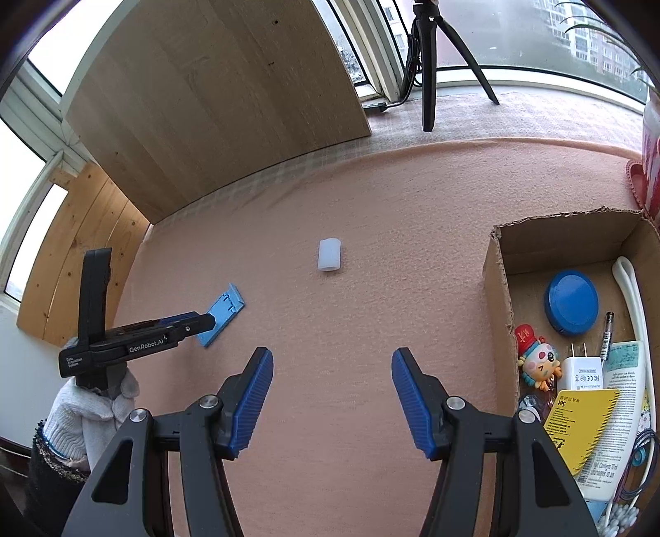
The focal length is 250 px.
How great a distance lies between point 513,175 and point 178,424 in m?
0.32

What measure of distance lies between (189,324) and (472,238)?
0.28 metres

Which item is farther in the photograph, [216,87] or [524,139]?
[216,87]

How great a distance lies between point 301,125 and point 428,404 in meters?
0.36

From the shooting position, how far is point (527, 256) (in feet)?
0.47

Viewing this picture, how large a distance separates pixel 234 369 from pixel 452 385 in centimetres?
20.5

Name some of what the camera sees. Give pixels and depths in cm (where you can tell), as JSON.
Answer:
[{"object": "cardboard box", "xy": [497, 281], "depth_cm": 12.5}, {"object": "white cylinder", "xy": [329, 255], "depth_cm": 23.5}, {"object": "blue lid", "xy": [571, 302]}, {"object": "charger", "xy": [583, 370]}]

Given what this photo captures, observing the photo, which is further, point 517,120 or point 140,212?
point 140,212

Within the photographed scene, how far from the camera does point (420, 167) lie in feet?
0.81

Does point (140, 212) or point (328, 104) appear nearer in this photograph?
point (328, 104)

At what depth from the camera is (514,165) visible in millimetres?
200

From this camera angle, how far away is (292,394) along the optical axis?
20.5 centimetres

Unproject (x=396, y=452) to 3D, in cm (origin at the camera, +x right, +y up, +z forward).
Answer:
(4.7, -12.1, 15.4)

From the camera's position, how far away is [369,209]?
0.25 meters

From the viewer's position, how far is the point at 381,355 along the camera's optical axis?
18.9 cm

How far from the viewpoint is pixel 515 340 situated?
9.9 centimetres

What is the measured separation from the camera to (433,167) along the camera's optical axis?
239mm

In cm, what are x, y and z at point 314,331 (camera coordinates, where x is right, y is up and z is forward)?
(-1.4, -3.9, 22.1)
